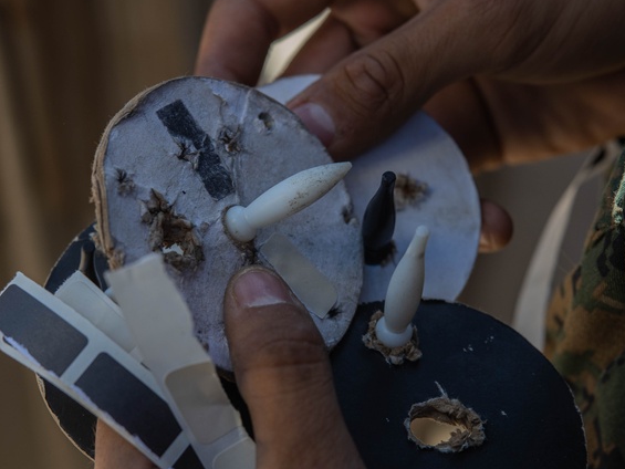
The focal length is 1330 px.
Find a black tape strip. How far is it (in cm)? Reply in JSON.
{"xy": [129, 403], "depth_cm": 31.5}
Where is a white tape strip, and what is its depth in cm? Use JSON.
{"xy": [186, 373], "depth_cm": 31.1}
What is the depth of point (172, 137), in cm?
35.0
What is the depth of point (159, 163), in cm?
34.5
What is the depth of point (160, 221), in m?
0.337
